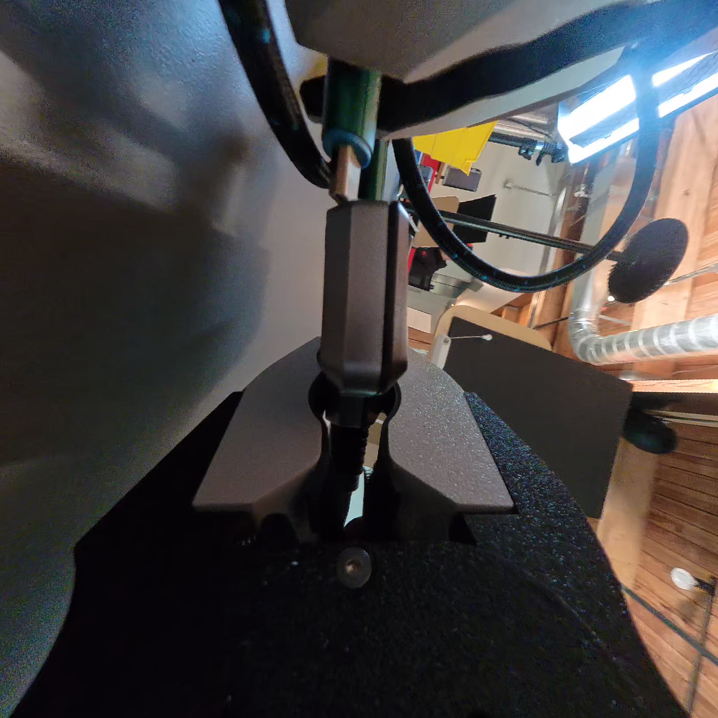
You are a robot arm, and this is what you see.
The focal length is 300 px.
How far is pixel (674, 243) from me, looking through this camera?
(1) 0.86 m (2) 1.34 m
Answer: (2)
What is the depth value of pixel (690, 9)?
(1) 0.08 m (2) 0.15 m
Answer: (1)
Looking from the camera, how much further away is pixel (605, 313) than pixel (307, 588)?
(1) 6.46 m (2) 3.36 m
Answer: (2)
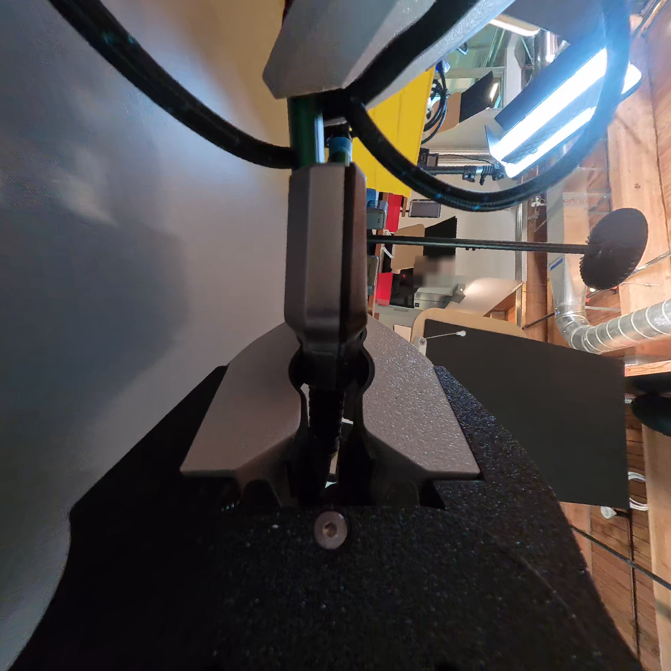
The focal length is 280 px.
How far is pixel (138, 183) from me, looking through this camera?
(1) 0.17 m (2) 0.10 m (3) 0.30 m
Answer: (2)
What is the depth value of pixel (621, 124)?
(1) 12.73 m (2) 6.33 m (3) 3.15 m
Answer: (3)
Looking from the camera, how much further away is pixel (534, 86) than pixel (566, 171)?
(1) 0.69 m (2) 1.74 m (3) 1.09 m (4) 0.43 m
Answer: (1)
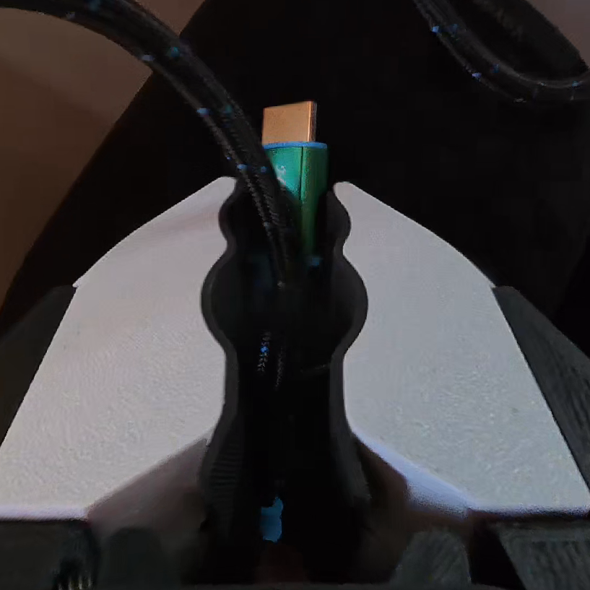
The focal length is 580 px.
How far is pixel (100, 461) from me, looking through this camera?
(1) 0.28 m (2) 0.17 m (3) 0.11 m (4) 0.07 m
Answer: (4)
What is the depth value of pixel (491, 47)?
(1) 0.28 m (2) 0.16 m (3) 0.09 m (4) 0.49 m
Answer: (2)
